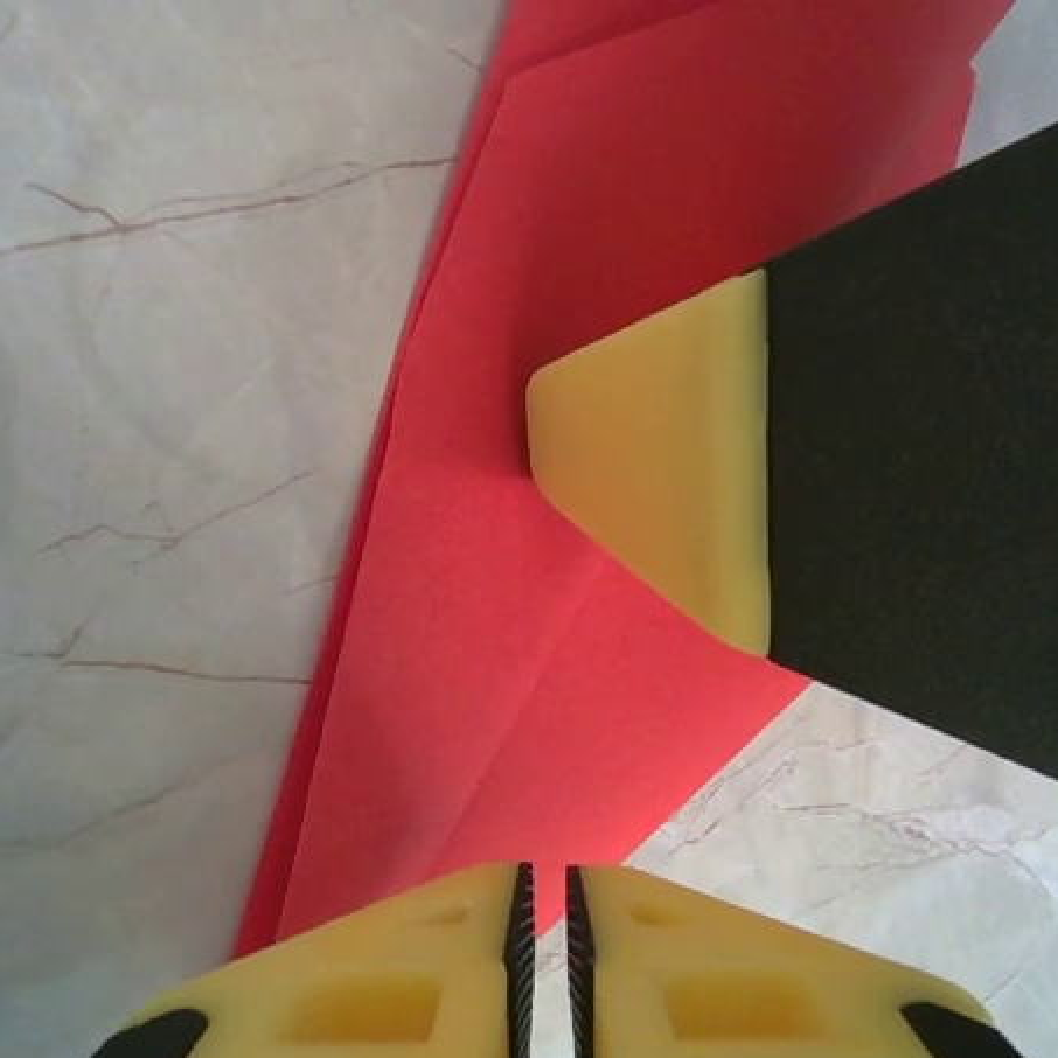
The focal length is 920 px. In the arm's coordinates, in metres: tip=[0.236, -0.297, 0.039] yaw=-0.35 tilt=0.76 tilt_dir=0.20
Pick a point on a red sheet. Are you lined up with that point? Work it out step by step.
Red sheet: pixel (512, 706)
Spot straight below the gripper: (430, 844)
Offset right in the image: about 0.012 m
Offset up in the image: about 0.015 m
Image right, in the arm's axes = (cos(yaw), sin(yaw)) = (cos(-0.35), sin(-0.35)) = (0.939, -0.343)
Image up, in the arm's axes = (-sin(yaw), cos(yaw)) = (0.343, 0.939)
Move = offset right * image right + offset up * image up = 0.012 * (0.939, -0.343) + 0.015 * (0.343, 0.939) = (0.016, 0.010) m
Goal = tip + move = (0.236, -0.297) + (0.016, 0.010) = (0.252, -0.287) m
Length of the move = sqrt(0.016^2 + 0.010^2) = 0.019 m
Lined up (within 0.02 m)? 0.019 < 0.02, so yes
